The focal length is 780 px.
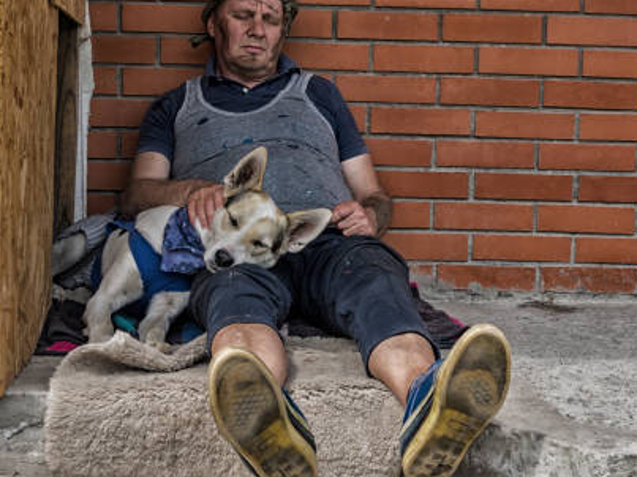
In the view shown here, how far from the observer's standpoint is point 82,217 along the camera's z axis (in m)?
2.82

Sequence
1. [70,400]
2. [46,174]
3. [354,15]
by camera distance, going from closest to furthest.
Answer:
[70,400]
[46,174]
[354,15]

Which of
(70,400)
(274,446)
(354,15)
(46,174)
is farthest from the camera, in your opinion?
(354,15)

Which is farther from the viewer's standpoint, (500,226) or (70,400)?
(500,226)

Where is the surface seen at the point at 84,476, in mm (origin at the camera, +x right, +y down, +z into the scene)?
(-517, 525, 1728)

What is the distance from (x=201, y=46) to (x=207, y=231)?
95 centimetres

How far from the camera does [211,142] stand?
262cm

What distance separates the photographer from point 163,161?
2.67 metres

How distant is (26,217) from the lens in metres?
1.87

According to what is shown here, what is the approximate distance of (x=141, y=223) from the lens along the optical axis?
7.69 feet

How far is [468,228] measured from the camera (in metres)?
2.95

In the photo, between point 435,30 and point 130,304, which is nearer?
point 130,304

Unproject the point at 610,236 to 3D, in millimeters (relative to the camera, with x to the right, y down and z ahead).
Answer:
(1103, -10, 2961)

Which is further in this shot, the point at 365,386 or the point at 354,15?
the point at 354,15

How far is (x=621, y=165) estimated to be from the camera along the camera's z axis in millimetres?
2941

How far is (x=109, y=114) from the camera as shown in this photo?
2.87 m

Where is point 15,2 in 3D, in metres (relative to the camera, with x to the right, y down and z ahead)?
(-0.67, -0.52, 1.70)

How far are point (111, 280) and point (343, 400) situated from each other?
2.91ft

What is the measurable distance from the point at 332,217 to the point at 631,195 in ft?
4.17

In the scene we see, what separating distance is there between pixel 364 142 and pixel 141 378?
4.60 ft

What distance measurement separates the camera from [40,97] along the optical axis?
200 centimetres

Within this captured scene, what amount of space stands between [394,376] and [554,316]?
1173mm

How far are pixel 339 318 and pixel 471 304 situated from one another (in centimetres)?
98
